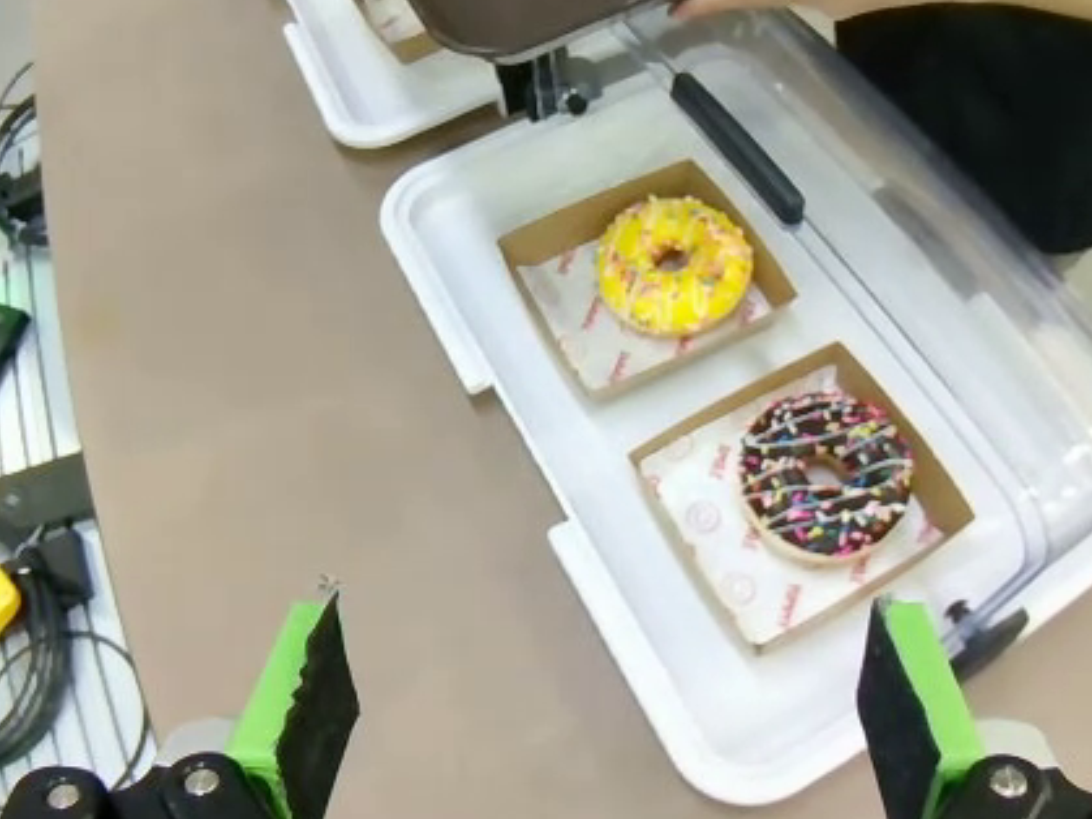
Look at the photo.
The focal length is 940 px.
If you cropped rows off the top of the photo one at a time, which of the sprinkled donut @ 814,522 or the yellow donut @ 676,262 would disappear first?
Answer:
the yellow donut
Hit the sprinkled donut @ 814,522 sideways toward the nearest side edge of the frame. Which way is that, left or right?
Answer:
right
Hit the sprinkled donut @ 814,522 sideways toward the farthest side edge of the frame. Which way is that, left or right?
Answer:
left
